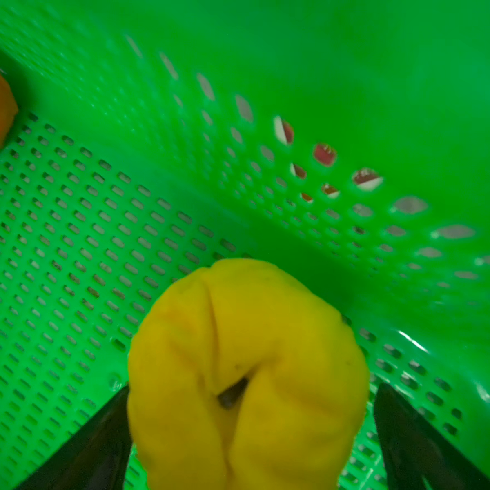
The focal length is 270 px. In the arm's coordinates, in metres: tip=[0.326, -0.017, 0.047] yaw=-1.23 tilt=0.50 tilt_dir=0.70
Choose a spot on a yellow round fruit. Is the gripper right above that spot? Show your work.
Yellow round fruit: at (248, 373)
Spot straight below the gripper: (254, 399)
Gap right in the image ~ 0.003 m
Gap up in the image ~ 0.017 m
Image right, in the arm's axes = (cos(yaw), sin(yaw)) = (cos(-1.23), sin(-1.23)) = (0.334, -0.942)
Image up, in the arm's axes = (-sin(yaw), cos(yaw)) = (0.942, 0.334)
Move = gap right * image right + gap up * image up = 0.003 * (0.334, -0.942) + 0.017 * (0.942, 0.334) = (0.017, 0.003) m
New position = tip + move = (0.326, -0.017) + (0.017, 0.003) = (0.343, -0.014) m
Distance to move = sqrt(0.017**2 + 0.003**2) = 0.017 m
Lined up (within 0.02 m)? 0.017 < 0.02, so yes
